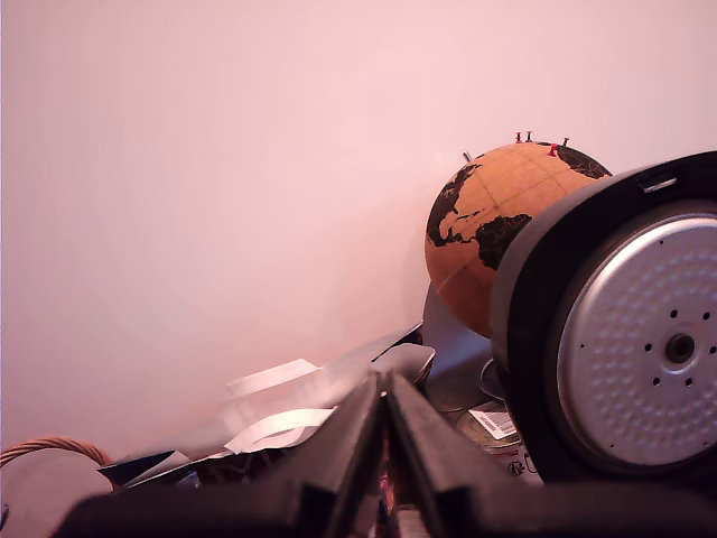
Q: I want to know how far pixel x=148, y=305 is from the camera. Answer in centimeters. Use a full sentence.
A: The range from the camera to pixel x=148, y=305 is 36.4 cm.
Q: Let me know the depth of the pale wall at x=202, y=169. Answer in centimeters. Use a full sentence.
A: From the lens, the pale wall at x=202, y=169 is about 36.0 cm away.
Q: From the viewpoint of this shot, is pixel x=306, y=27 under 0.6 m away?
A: Yes.
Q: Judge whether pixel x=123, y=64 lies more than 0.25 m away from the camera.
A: Yes.
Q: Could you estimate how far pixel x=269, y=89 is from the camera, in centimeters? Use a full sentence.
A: The distance from the camera to pixel x=269, y=89 is 36.1 cm.
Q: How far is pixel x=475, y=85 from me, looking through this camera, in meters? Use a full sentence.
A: The depth of pixel x=475, y=85 is 0.378 m.
